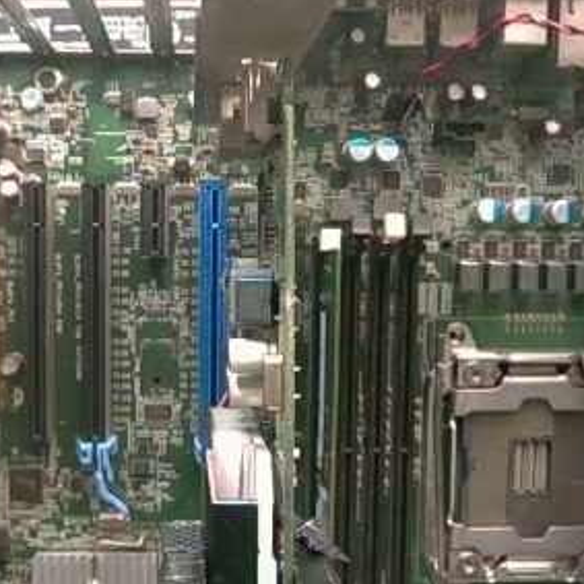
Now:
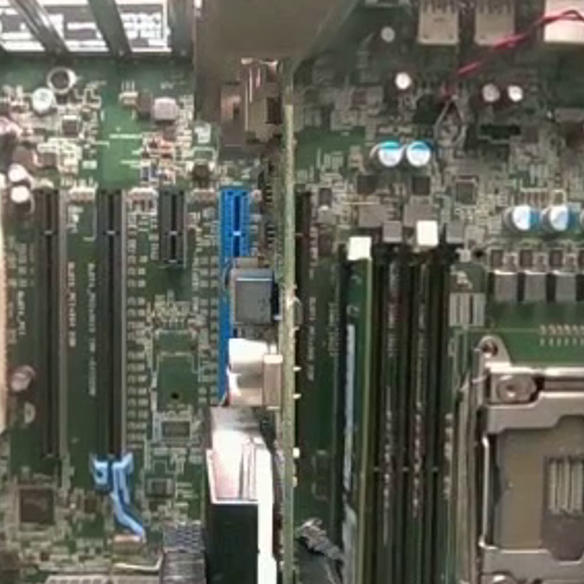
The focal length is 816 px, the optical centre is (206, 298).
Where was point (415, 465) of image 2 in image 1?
[386, 446]
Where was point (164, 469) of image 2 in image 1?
[146, 450]
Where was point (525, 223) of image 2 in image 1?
[490, 216]
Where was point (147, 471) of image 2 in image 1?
[131, 452]
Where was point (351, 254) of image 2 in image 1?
[323, 245]
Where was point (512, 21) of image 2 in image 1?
[476, 24]
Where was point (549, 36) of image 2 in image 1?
[509, 37]
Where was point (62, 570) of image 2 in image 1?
[50, 547]
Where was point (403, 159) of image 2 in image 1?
[373, 155]
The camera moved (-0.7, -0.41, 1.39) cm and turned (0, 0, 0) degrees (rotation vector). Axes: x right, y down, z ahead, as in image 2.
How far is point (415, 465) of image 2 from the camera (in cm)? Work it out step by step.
Match in image 1: (386, 446)
Lens distortion: small
Without the rotation = (386, 446) rotated by (0, 0, 0) degrees = (386, 446)
Disparity in x = 386 - 415 = -29 px
Pixels from centre = 386 - 206 = 180 px
Depth = (focal length × move right - pixels from centre × move ahead) / disparity = (816 × (-0.7) - 180 × 1.39) / (-29) = (-571.2 - 250.2) / (-29) = -821.4 / (-29) = 28.3 cm
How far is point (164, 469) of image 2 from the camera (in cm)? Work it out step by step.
Match in image 1: (146, 450)
Lens distortion: small
Without the rotation = (146, 450) rotated by (0, 0, 0) degrees = (146, 450)
Disparity in y = 450 - 469 = -19 px
Pixels from centre = 450 - 298 = 152 px
Depth = (focal length × move down - pixels from centre × move ahead) / disparity = (816 × (-0.41) - 152 × 1.39) / (-19) = (-334.56 - 211.28) / (-19) = -545.84 / (-19) = 28.7 cm
